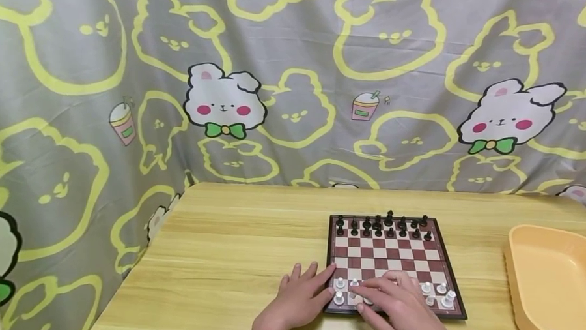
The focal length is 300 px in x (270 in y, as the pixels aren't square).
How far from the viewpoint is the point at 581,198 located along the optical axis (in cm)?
67.0

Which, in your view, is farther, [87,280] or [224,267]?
[224,267]

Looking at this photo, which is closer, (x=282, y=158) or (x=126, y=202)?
(x=126, y=202)

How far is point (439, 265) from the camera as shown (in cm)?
54.7

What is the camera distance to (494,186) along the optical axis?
2.319 ft

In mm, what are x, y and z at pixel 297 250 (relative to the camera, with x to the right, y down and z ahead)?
(10, 198, 626)

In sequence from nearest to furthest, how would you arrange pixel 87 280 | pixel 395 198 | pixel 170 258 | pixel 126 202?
pixel 87 280, pixel 126 202, pixel 170 258, pixel 395 198

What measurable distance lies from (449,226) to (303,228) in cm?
32.7

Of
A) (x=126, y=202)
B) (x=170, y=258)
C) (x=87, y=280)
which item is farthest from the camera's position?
(x=170, y=258)

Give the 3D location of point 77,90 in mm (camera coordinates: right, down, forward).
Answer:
(-308, -119, 476)

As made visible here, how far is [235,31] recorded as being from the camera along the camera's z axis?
0.560 meters

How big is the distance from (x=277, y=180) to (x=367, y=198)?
0.240 m

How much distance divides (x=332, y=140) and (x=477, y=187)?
1.302 ft

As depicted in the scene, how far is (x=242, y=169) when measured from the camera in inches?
31.34

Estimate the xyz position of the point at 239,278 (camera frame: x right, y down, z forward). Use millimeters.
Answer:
(-101, 242, 590)

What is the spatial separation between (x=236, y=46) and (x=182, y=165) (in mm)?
373

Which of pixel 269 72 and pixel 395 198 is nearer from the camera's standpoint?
pixel 269 72

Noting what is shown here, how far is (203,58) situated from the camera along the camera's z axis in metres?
0.620

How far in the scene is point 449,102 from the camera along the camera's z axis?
59.9 cm

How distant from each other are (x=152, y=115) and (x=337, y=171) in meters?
0.429

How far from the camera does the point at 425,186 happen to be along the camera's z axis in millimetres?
743

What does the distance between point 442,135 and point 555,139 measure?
245mm

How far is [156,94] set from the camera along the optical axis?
2.184 ft
